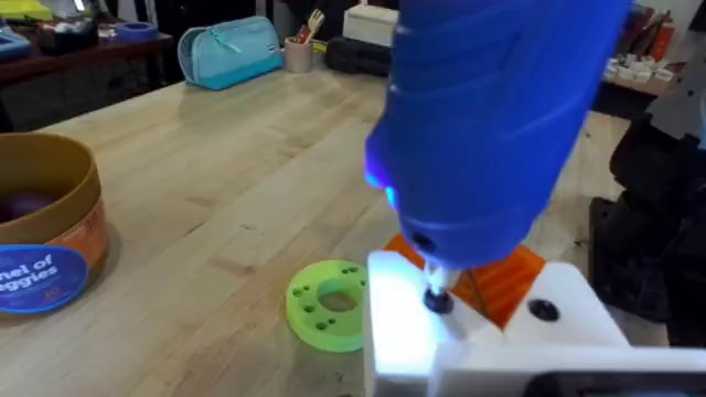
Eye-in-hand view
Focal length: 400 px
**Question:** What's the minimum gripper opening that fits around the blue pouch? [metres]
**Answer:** 0.108

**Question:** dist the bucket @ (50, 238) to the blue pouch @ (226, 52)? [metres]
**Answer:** 0.541

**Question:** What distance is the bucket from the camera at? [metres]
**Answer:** 0.288

